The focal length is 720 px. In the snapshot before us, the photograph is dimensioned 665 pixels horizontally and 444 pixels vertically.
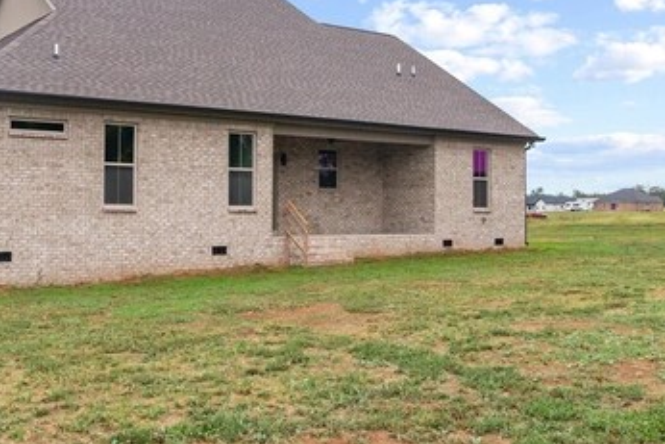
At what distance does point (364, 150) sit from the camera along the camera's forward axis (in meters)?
21.5

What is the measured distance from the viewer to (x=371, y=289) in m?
12.6

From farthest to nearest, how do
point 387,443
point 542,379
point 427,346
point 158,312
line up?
point 158,312 → point 427,346 → point 542,379 → point 387,443

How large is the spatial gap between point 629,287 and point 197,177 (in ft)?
28.4

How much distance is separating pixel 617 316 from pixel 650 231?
2442 cm

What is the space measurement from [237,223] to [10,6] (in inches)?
349

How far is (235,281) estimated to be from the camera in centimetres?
1438

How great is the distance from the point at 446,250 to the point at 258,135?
6942 mm

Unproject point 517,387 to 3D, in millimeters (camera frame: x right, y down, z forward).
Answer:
(1462, 1313, 6171)

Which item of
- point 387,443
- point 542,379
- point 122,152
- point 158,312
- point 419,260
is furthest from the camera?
point 419,260

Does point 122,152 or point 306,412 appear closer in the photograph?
point 306,412

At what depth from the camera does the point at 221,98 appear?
1598 cm

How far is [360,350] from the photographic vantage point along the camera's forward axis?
748cm

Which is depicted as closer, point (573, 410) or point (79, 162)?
point (573, 410)

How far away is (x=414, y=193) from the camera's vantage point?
21175 mm

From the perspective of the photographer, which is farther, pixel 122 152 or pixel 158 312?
pixel 122 152

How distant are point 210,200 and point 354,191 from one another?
20.8 feet

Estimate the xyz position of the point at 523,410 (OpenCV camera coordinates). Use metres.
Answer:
(1.35, 1.34, 5.55)

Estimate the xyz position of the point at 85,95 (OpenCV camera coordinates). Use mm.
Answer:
(-4909, -2514, 13627)

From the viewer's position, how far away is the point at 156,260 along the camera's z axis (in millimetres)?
15159

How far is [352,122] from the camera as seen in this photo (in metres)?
18.2

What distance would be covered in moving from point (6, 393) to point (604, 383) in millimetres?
4957

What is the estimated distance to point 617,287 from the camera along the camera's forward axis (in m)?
12.5
